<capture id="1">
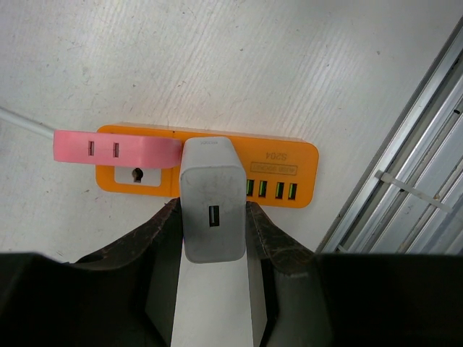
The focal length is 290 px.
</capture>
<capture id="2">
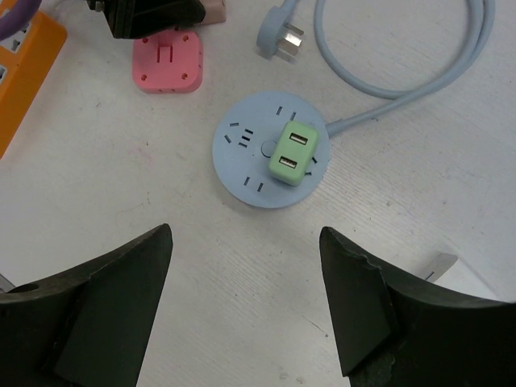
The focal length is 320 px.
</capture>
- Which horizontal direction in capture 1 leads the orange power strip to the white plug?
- left
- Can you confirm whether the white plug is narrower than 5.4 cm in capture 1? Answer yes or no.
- yes
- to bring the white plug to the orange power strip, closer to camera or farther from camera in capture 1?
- farther
